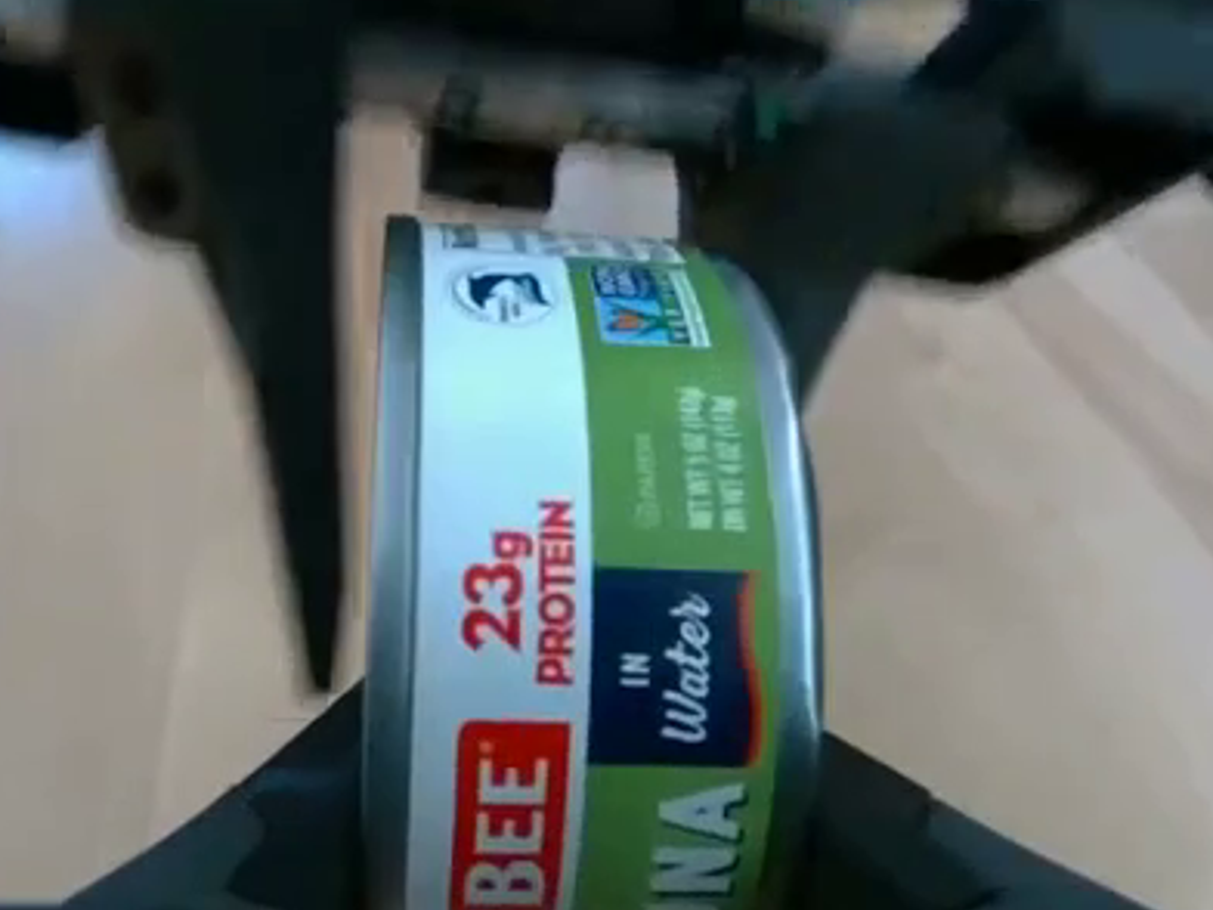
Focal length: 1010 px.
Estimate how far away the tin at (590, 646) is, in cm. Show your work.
True span ~ 3.3 cm
Edges: (370, 638), (819, 655)
Span in the image = sqrt((819 - 370)**2 + (655 - 638)**2) = 449 px
Distance from the camera = focal length * true span / span in the image = 1010 * 3.3 / 449 = 7.4 cm
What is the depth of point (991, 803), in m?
0.18
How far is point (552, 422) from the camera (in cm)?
7.6
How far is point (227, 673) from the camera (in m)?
0.22
